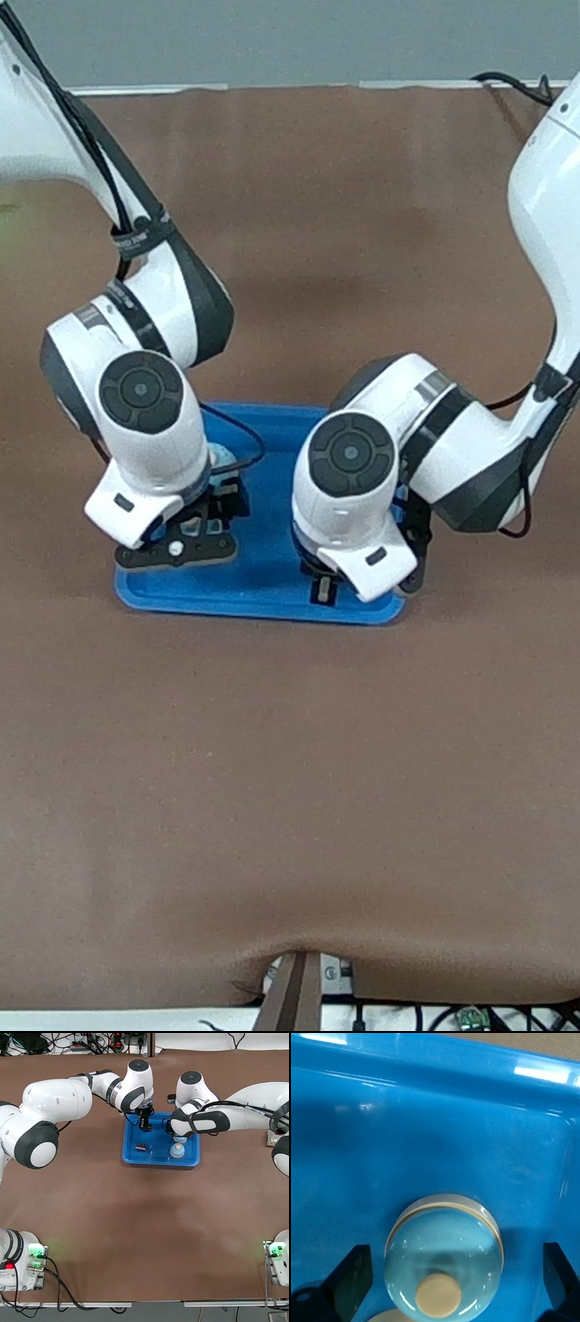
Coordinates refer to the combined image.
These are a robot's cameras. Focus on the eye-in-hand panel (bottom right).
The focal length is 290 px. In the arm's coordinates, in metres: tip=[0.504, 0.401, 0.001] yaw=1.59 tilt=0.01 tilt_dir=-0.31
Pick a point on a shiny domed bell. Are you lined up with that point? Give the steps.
Shiny domed bell: at (444, 1251)
Spot straight below the gripper: (457, 1248)
Offset right in the image ≈ -0.004 m
Offset up in the image ≈ 0.015 m
Image right, in the arm's axes = (cos(yaw), sin(yaw)) = (cos(1.59), sin(1.59)) = (-0.019, 1.000)
Image up, in the arm's axes = (-sin(yaw), cos(yaw)) = (-1.000, -0.019)
Move = offset right · image right + offset up · image up = -0.004 · (-0.019, 1.000) + 0.015 · (-1.000, -0.019) = (-0.015, -0.004) m
Goal = tip + move = (0.504, 0.401) + (-0.015, -0.004) = (0.489, 0.397) m
Length of the move = √((-0.015)² + (-0.004)²) = 0.016 m
Lined up (within 0.02 m)? 0.016 < 0.02, so yes
